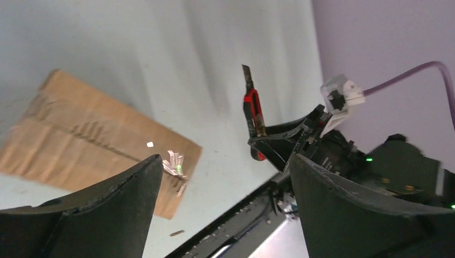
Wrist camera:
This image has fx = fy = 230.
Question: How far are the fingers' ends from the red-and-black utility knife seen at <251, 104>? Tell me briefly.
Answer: 0.23 m.

